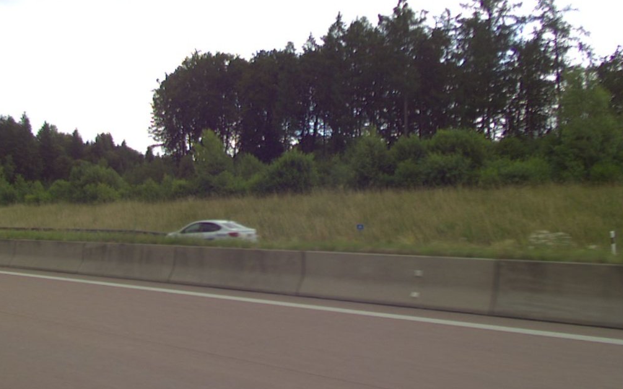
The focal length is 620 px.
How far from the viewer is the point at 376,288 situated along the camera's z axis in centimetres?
1056

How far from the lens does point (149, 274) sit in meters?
13.8

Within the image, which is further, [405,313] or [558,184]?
[558,184]

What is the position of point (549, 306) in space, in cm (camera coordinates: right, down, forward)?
(327, 152, 903)

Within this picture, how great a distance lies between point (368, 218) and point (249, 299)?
26.9 meters

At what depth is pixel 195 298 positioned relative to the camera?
11151mm

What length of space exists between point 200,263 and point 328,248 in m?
3.05

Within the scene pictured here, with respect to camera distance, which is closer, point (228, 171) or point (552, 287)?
point (552, 287)

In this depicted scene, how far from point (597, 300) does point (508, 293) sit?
114cm

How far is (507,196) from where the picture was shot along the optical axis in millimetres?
36886

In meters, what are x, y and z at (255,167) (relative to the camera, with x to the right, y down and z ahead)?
(-6.78, -3.09, 73.12)

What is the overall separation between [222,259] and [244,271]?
2.22 ft

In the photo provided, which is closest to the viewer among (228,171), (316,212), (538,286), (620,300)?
(620,300)

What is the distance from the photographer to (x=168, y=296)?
11508 millimetres

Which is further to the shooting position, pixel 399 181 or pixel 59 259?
pixel 399 181

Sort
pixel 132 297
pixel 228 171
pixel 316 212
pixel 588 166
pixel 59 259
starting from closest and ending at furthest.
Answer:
pixel 132 297
pixel 59 259
pixel 588 166
pixel 316 212
pixel 228 171

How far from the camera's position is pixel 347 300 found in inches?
421

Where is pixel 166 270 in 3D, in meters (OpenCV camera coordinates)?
(-3.24, 1.65, 13.54)

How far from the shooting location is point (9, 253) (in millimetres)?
17506

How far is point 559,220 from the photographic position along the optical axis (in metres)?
31.8

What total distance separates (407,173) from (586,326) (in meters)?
34.2

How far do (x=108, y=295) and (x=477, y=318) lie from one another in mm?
6657

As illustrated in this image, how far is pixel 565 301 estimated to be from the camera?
894cm
